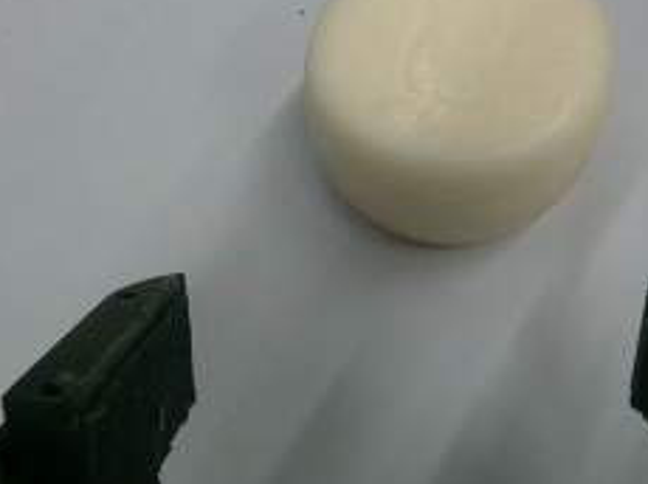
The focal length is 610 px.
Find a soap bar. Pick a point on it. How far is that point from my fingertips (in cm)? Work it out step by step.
Where the fingertips would meet: at (413, 313), depth ≈ 11.4 cm
Soap bar: at (457, 85), depth ≈ 12.0 cm
Forward = object depth − fingertip depth = 12.0 − 11.4 = 0.6 cm
Right of the fingertips ≈ 0.9 cm
Down from the fingertips ≈ -4.4 cm
Straight-line distance = √(forward² + right² + down²) = √(0.6² + 0.9² + (-4.4)²) = 4.5 cm
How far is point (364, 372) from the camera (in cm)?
14.0
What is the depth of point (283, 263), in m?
0.151
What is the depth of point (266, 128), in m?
0.164
